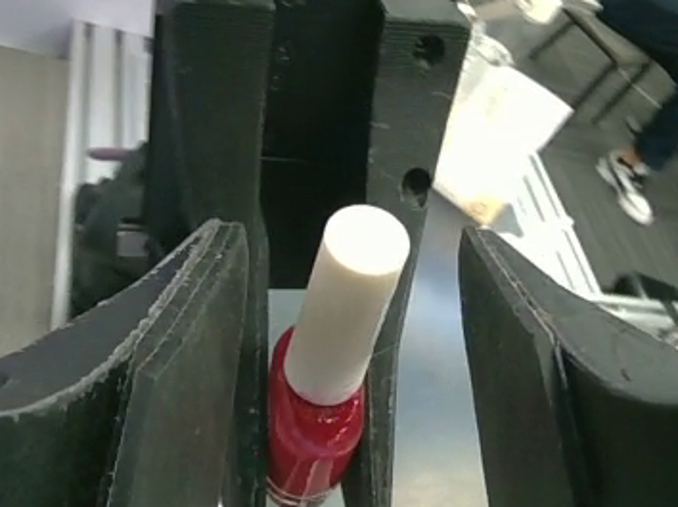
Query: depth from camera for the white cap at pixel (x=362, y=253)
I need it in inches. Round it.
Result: 5 inches.
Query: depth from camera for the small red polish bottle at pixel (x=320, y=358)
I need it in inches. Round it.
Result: 5 inches.
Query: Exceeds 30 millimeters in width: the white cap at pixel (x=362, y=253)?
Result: No.
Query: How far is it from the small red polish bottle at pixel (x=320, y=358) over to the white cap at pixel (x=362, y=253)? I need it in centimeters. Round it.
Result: 3 centimeters.
